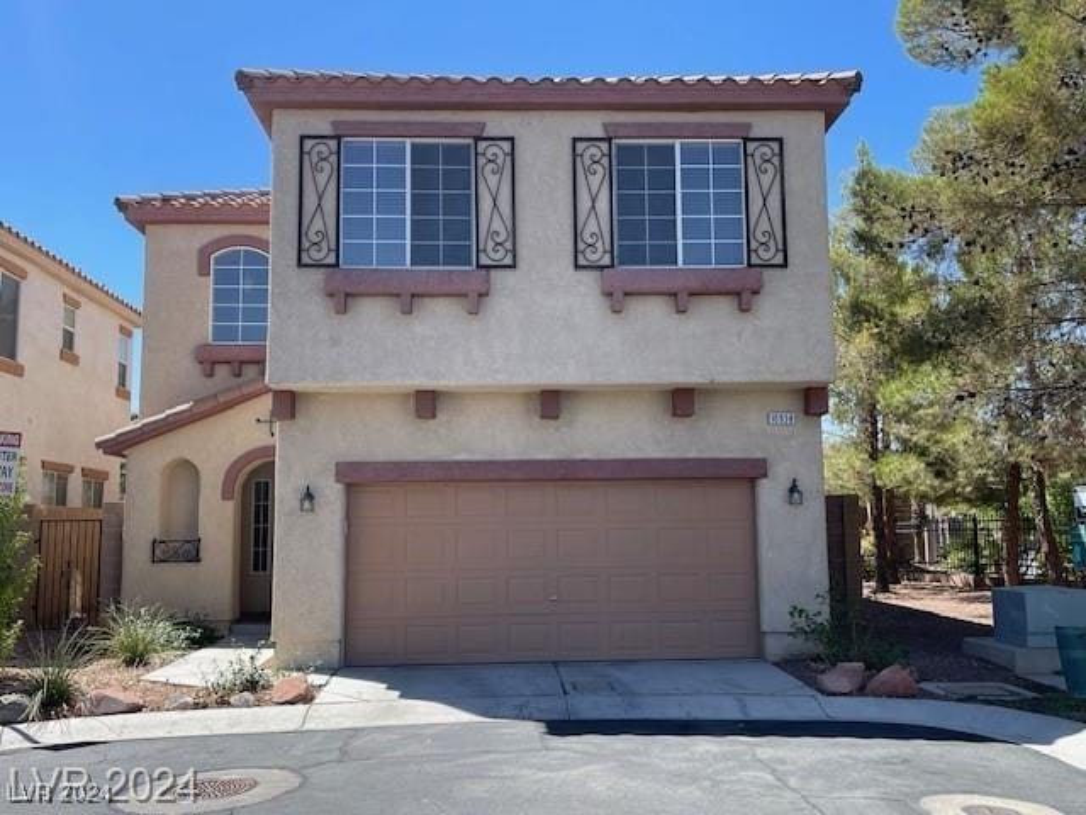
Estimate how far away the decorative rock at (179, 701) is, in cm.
1049.6
